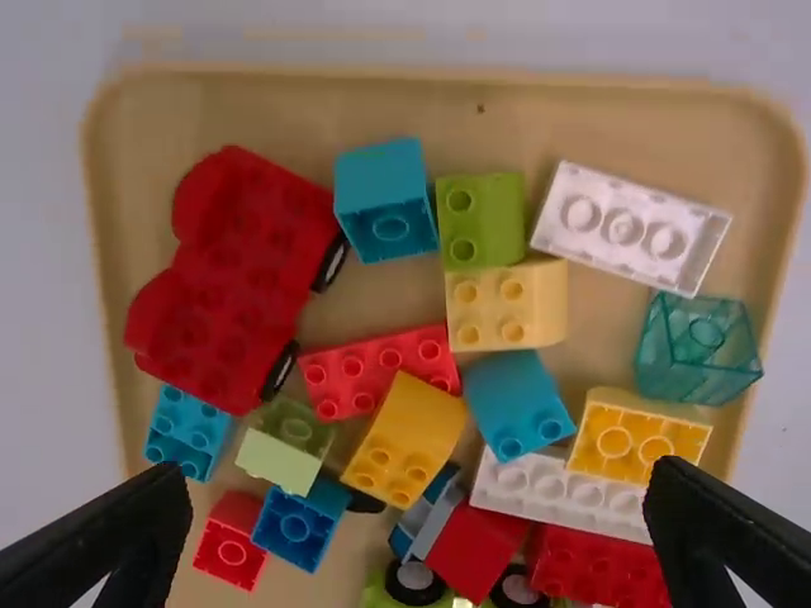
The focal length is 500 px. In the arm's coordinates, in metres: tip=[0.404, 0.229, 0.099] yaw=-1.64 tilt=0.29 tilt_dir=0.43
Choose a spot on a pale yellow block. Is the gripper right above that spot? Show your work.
Pale yellow block: at (507, 305)
Where the gripper would land: (454, 348)
Error right in the picture: about 0.020 m
Error up in the picture: about 0.017 m
Picture right, in the arm's axes = (cos(yaw), sin(yaw)) = (cos(-1.64), sin(-1.64)) = (-0.069, -0.998)
Picture up, in the arm's axes = (-sin(yaw), cos(yaw)) = (0.998, -0.069)
Move = error right * picture right + error up * picture up = 0.020 * (-0.069, -0.998) + 0.017 * (0.998, -0.069) = (0.016, -0.021) m
Goal = tip + move = (0.404, 0.229) + (0.016, -0.021) = (0.420, 0.208) m
Length of the move = sqrt(0.016^2 + (-0.021)^2) = 0.026 m
Lined up (within 0.02 m)? 0.026 >= 0.02, so no
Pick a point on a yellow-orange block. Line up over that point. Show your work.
Yellow-orange block: at (407, 436)
Where the gripper would land: (454, 348)
Error right in the picture: about -0.017 m
Error up in the picture: about -0.033 m
Picture right, in the arm's axes = (cos(yaw), sin(yaw)) = (cos(-1.64), sin(-1.64)) = (-0.069, -0.998)
Picture up, in the arm's axes = (-sin(yaw), cos(yaw)) = (0.998, -0.069)
Move = error right * picture right + error up * picture up = -0.017 * (-0.069, -0.998) + (-0.033) * (0.998, -0.069) = (-0.032, 0.019) m
Goal = tip + move = (0.404, 0.229) + (-0.032, 0.019) = (0.372, 0.248) m
Length of the move = sqrt((-0.032)^2 + 0.019^2) = 0.037 m
Already lined up (within 0.02 m)? 0.037 >= 0.02, so no
